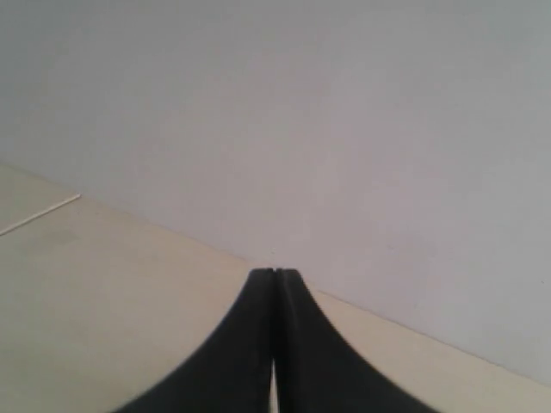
> Report the point-to-point distance between the spot at [495, 247] and the spot at [387, 280]. I need it in millimetres.
Around 169 mm
> Please report the distance between the lens and the spot at [387, 280]. I need it in millimetres.
Around 696 mm
> The spot at [430, 19] — depth (millimetres)?
Around 575 mm
> Find the depth of the spot at [290, 224]. I need it in millimetres.
Around 695 mm
> Estimate the distance between the camera and the spot at [495, 247]. I need it in millimetres.
Around 651 mm
